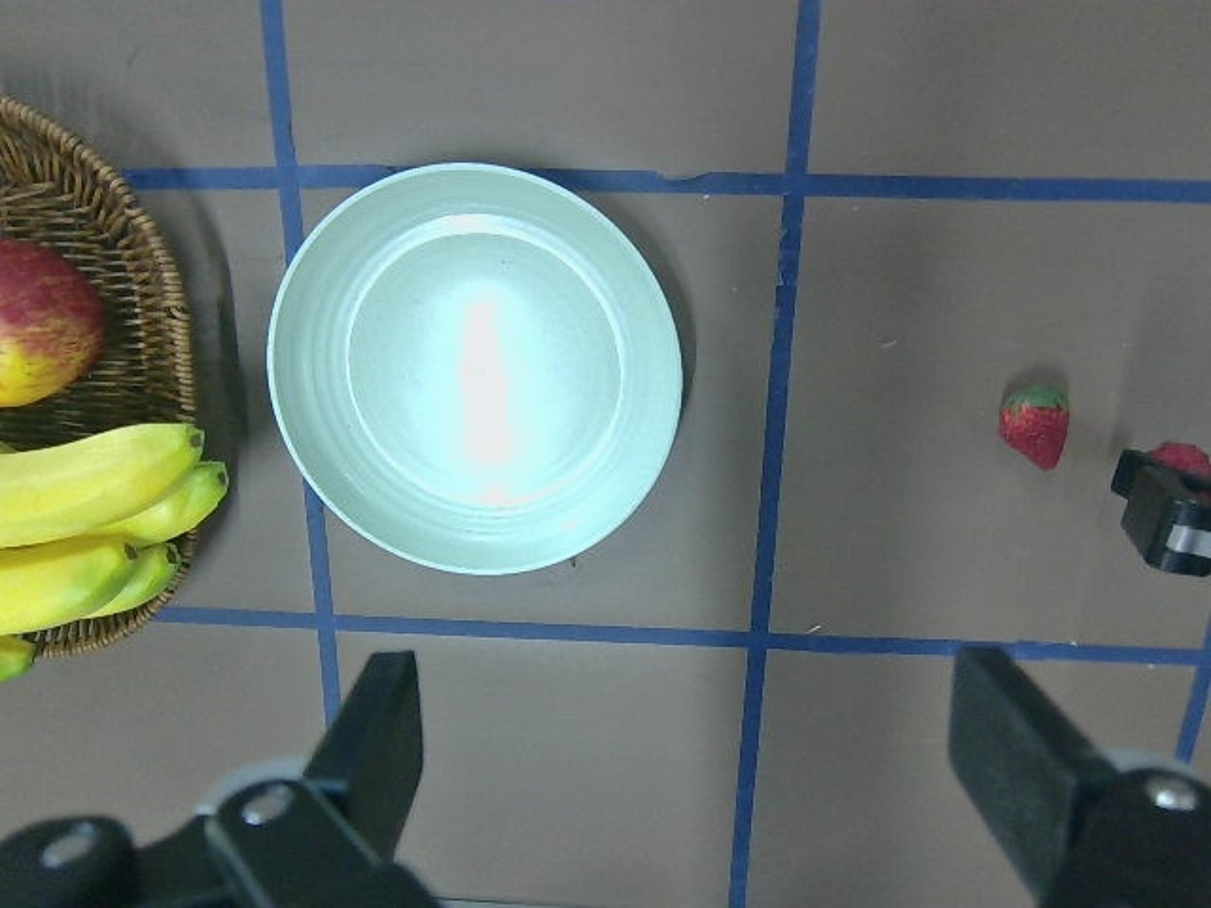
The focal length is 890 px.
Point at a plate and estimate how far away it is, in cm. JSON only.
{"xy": [477, 354], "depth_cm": 43.4}
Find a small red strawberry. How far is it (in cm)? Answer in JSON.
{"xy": [1032, 411], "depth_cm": 41.1}
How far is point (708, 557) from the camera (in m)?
0.47
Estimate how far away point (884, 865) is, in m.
0.52
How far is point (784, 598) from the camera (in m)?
0.47
